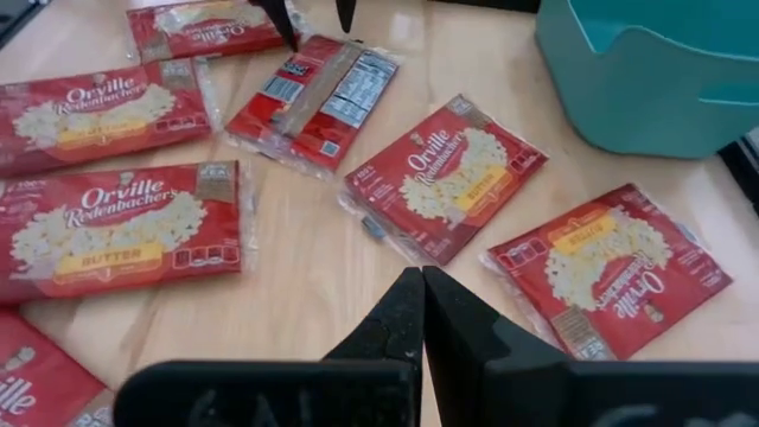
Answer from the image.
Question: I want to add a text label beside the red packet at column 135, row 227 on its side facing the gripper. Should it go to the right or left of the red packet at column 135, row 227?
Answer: right

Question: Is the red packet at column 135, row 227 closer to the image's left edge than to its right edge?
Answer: yes

